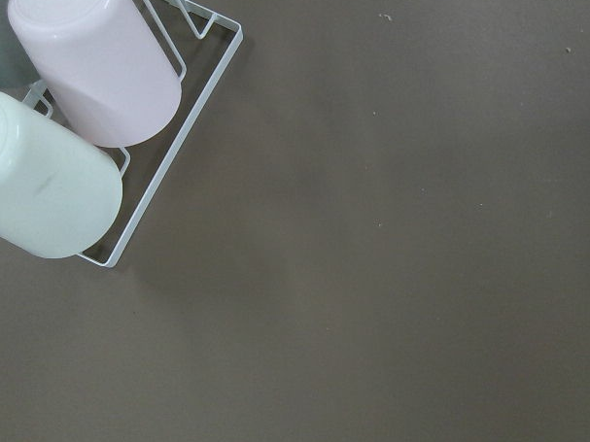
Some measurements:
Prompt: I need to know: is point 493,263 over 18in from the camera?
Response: No.

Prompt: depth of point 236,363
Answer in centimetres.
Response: It's about 34.4cm away.

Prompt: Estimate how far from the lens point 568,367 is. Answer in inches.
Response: Around 13.5in.

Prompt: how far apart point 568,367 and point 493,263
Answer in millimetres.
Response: Somewhere around 94mm.

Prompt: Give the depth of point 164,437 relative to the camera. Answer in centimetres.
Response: I'd say 33.3cm.

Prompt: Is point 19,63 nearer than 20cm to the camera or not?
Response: No.

